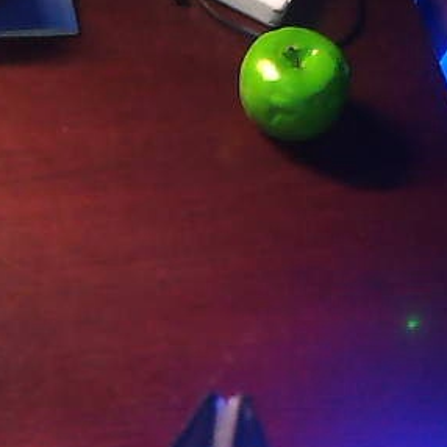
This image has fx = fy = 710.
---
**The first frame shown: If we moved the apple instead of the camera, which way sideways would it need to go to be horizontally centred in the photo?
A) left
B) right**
A

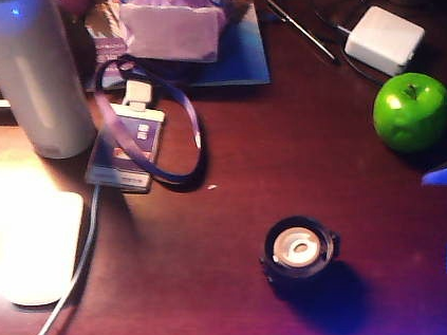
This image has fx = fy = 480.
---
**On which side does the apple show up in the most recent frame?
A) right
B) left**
A

